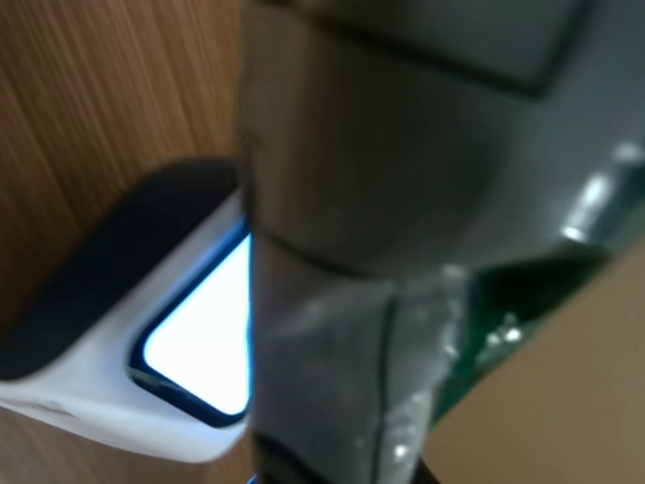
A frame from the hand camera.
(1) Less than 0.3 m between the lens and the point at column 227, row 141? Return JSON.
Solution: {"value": true}
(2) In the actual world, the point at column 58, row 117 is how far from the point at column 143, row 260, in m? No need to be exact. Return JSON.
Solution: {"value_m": 0.08}
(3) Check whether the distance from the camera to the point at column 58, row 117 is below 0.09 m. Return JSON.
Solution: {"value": false}
